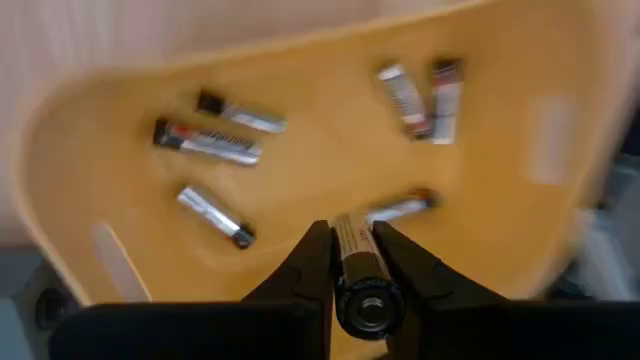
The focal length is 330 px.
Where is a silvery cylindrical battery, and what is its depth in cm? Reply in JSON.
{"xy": [198, 201], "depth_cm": 18.0}
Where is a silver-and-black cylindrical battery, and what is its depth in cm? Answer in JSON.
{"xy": [370, 300], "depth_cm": 6.7}
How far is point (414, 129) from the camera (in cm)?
20.1
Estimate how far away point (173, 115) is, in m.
0.162
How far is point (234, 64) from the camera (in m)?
0.161
